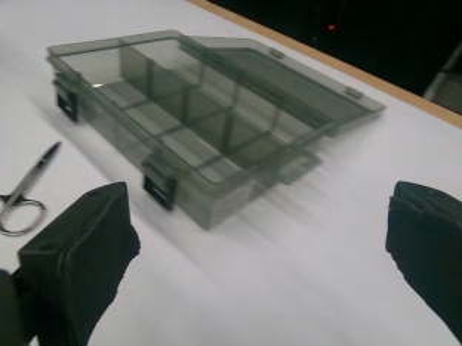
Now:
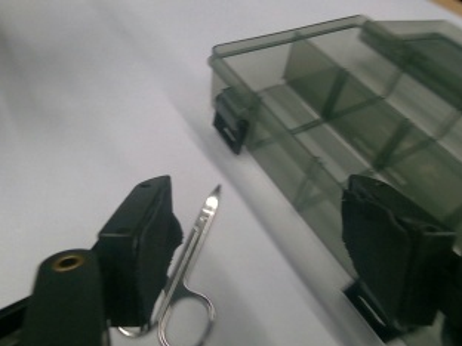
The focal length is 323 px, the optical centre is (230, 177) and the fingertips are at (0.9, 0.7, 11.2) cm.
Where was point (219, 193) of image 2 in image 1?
[59, 146]
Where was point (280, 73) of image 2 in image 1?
[115, 71]
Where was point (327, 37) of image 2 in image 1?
[149, 45]
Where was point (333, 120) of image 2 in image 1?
[159, 100]
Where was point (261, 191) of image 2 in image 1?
[94, 144]
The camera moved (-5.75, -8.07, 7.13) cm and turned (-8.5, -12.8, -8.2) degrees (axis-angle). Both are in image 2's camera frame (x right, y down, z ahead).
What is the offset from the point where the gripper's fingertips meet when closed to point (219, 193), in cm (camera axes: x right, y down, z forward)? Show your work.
Same point in image 1: (59, 146)
Lens distortion: small
With the camera's turn undone = (59, 146) rotated by (8.5, 12.8, 8.2) degrees = (148, 83)
Shift in y = 83 - 193 = -110 px
Pixels from centre = 83 - 177 = -94 px
Depth = (focal length * move down - pixels from centre * move ahead) / shift = (323 * (-8.07) - (-94) * 7.13) / (-110) = (-2606.61 - (-670.22)) / (-110) = -1936.39 / (-110) = 17.6 cm
Right of the camera = (x - centre x) * depth / focal length = (219 - 230) * 17.6 / 323 = -0.6 cm
Down from the camera = (y - centre y) * depth / focal length = (193 - 177) * 17.6 / 323 = 0.9 cm
Offset = (right, down, depth) - fingertips = (-0.6, 0.9, 17.6) - (0.9, 0.7, 11.2) = (-1.5, 0.2, 6.4) cm
Between the fingers? no
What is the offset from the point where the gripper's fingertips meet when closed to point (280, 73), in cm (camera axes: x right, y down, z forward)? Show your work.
Same point in image 1: (115, 71)
Lens distortion: small
With the camera's turn undone = (115, 71) rotated by (8.5, 12.8, 8.2) degrees = (206, 11)
Shift in x = 206 - 280 = -74 px
Pixels from centre = 206 - 230 = -24 px
Depth = (focal length * move right - pixels from centre * move ahead) / shift = (323 * (-5.75) - (-24) * 7.13) / (-74) = (-1857.25 - (-171.12)) / (-74) = -1686.13 / (-74) = 22.8 cm
Right of the camera = (x - centre x) * depth / focal length = (280 - 230) * 22.8 / 323 = 3.5 cm
Down from the camera = (y - centre y) * depth / focal length = (73 - 177) * 22.8 / 323 = -7.3 cm
Offset = (right, down, depth) - fingertips = (3.5, -7.3, 22.8) - (0.9, 0.7, 11.2) = (2.6, -8.0, 11.6) cm
Between the fingers? no
